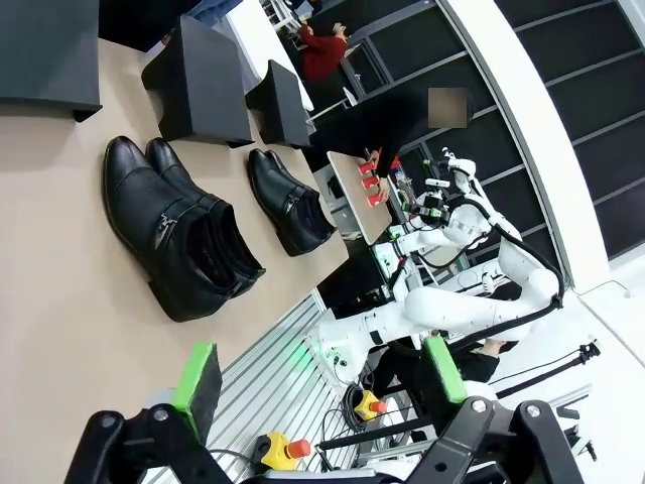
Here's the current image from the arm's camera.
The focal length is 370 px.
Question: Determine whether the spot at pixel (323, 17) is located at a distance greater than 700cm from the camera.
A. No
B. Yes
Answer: A. No

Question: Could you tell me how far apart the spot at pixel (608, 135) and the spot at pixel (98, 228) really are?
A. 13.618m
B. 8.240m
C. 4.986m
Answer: C. 4.986m

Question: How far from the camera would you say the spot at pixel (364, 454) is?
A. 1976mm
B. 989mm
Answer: B. 989mm

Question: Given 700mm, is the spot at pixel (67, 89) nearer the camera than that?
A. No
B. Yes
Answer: B. Yes

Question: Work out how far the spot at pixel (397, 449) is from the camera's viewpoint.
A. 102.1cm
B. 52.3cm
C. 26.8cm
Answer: A. 102.1cm

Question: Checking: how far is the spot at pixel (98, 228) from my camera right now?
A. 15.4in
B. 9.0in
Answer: A. 15.4in

